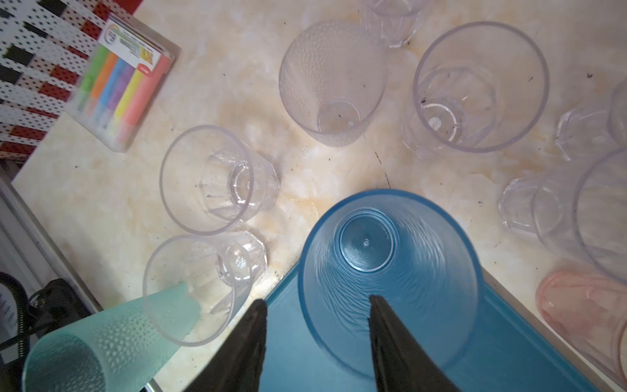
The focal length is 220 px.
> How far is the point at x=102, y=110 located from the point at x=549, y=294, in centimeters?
53.8 centimetres.
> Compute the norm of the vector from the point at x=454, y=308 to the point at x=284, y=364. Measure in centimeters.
21.7 centimetres.
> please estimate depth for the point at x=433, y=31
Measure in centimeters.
23.7 centimetres.
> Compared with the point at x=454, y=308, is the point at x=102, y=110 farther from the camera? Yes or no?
Yes.
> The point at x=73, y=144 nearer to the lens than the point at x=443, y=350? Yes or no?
No.
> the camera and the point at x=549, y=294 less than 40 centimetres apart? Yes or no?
Yes.
